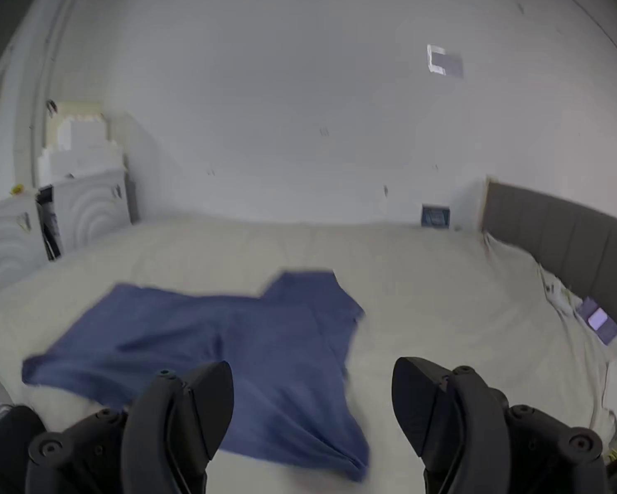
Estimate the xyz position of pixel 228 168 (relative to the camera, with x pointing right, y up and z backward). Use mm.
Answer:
(-450, 444, -1236)

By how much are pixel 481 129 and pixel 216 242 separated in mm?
1507

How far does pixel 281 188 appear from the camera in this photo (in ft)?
4.10

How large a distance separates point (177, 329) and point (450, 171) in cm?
139.7

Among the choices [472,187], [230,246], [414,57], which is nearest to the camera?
[230,246]

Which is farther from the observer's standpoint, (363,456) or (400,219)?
(400,219)

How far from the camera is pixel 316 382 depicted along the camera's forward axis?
304 mm

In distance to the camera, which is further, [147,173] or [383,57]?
[147,173]

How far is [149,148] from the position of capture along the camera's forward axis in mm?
1226

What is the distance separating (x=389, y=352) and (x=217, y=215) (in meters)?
1.23

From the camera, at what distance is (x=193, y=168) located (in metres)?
1.25

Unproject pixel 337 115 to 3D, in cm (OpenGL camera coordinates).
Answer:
(14.3, 67.9, -109.9)

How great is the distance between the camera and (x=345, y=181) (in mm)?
1206

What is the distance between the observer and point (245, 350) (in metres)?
0.36

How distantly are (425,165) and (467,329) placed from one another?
1.00 m

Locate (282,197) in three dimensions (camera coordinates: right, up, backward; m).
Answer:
(-0.143, 0.271, -1.262)

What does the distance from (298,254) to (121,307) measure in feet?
1.78

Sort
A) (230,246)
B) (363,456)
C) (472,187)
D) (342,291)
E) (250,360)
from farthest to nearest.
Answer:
1. (472,187)
2. (230,246)
3. (342,291)
4. (250,360)
5. (363,456)

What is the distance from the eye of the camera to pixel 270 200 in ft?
4.18

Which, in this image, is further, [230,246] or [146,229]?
[146,229]

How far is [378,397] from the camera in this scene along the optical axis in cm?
28.3

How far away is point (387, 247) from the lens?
84.0cm

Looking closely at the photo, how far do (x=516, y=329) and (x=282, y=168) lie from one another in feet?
3.94
